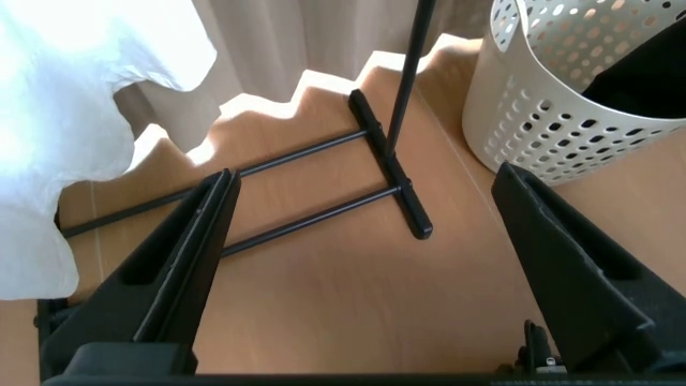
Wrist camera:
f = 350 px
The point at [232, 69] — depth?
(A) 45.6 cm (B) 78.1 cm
B

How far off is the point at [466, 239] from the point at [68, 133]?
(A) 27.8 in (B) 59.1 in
A

